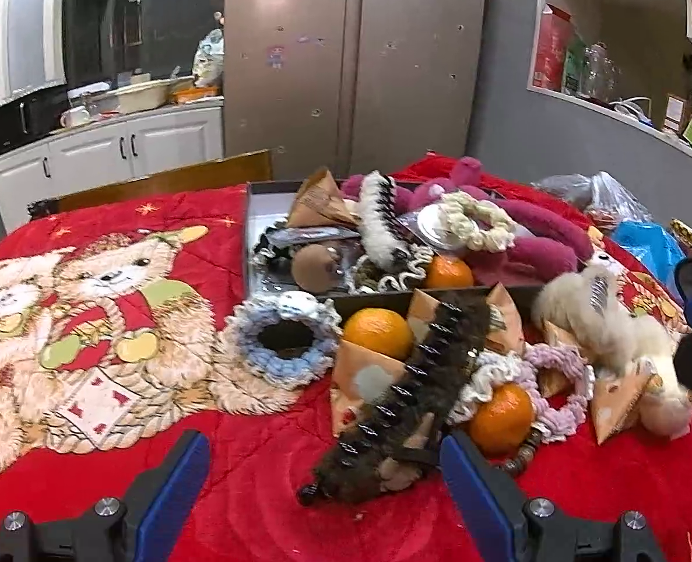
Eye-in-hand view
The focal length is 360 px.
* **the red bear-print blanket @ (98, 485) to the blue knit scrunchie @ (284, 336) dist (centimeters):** 14
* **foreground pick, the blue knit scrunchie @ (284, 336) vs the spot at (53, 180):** blue knit scrunchie @ (284, 336)
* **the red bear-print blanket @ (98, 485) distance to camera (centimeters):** 13
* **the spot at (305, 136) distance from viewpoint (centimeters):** 118
